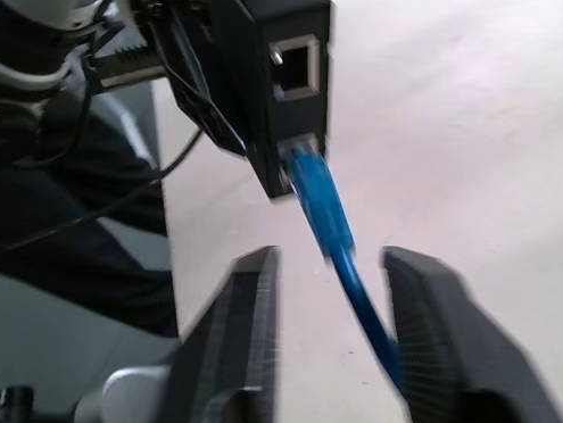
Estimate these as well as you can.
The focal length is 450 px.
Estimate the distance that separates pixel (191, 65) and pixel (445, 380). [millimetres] about 105 millimetres
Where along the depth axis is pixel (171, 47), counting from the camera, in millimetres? about 142 millimetres
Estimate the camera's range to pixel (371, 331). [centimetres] about 8.6 centimetres
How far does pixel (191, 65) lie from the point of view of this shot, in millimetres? about 129 millimetres
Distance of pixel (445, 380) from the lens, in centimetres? about 6.2 centimetres
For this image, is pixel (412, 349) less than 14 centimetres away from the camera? yep
